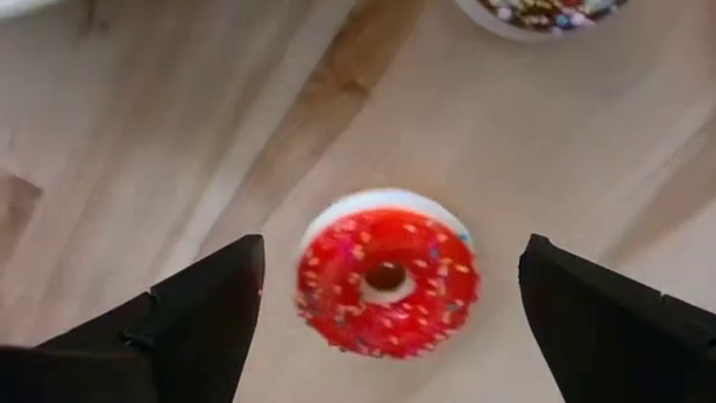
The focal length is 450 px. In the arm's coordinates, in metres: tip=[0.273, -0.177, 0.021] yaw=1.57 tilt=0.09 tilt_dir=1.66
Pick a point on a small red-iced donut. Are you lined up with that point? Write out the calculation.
Small red-iced donut: at (384, 277)
Where the gripper would land: (398, 259)
Error right in the picture: about -0.003 m
Error up in the picture: about -0.008 m
Picture right, in the arm's axes = (cos(yaw), sin(yaw)) = (cos(1.57), sin(1.57)) = (0.001, 1.000)
Picture up, in the arm's axes = (-sin(yaw), cos(yaw)) = (-1.000, 0.001)
Move = error right * picture right + error up * picture up = -0.003 * (0.001, 1.000) + (-0.008) * (-1.000, 0.001) = (0.008, -0.003) m
Goal = tip + move = (0.273, -0.177) + (0.008, -0.003) = (0.281, -0.180) m
Distance to move = sqrt(0.008^2 + (-0.003)^2) = 0.009 m
Lined up (within 0.02 m)? 0.009 < 0.02, so yes
